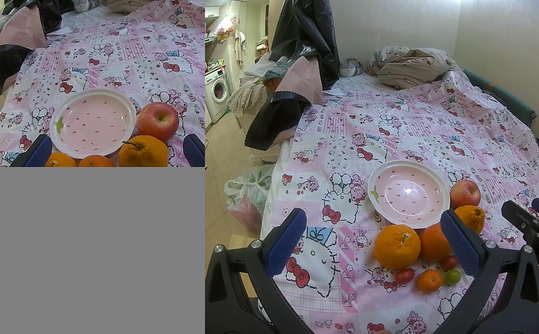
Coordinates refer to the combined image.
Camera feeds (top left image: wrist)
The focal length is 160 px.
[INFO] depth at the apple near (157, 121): 27.0 cm
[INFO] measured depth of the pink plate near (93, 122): 37.3 cm
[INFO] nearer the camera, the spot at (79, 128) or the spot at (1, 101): the spot at (79, 128)
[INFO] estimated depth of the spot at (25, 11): 71.2 cm
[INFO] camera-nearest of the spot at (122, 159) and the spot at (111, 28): the spot at (122, 159)
